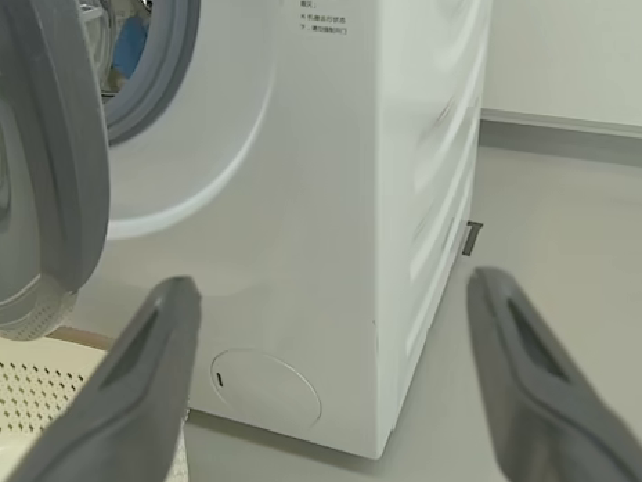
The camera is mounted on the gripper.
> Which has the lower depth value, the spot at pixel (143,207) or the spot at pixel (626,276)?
The spot at pixel (143,207)
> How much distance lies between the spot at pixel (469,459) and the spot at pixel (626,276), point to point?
363 millimetres
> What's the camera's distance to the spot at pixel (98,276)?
614 millimetres
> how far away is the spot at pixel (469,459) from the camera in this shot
666 millimetres
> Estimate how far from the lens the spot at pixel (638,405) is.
709 millimetres
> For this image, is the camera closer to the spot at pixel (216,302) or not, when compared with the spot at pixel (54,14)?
No
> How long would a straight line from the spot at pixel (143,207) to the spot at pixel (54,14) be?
289 millimetres
